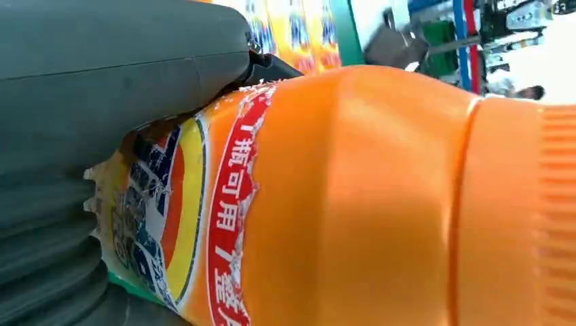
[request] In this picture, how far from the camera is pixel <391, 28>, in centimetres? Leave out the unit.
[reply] 84.7
